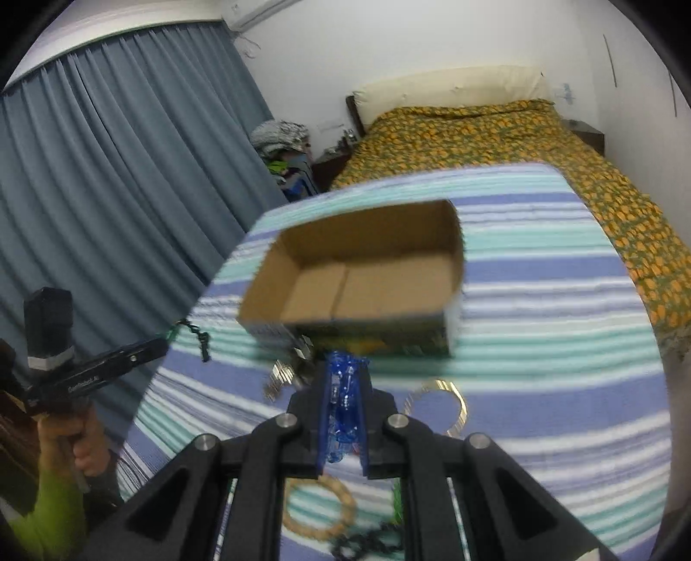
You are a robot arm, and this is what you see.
<question>in the picture how much farther away the surface at x=340, y=153 is than the surface at x=277, y=370</question>
<answer>178 centimeters</answer>
<question>Depth comparison between the surface at x=545, y=389 and the surface at x=130, y=291: which is farther?</question>
<answer>The surface at x=130, y=291</answer>
<question>Under 300 centimeters from the camera, the surface at x=131, y=284? True or false?</question>
<answer>True</answer>
<question>Depth to the surface at x=147, y=323, please.</question>
<answer>118 centimeters</answer>
<question>Length of the straight line joining the surface at x=131, y=284 and the surface at x=526, y=127?</question>
<answer>263 centimeters</answer>
<question>Quick check: how far is the surface at x=130, y=291 from the surface at x=340, y=153?</question>
<answer>199 centimeters</answer>
